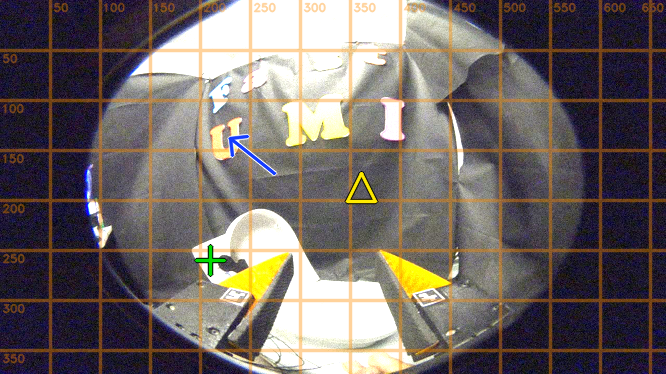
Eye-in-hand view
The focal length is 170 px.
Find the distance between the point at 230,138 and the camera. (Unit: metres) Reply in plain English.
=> The point at 230,138 sits about 0.963 meters away.
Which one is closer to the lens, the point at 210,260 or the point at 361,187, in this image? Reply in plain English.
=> The point at 210,260, I think.
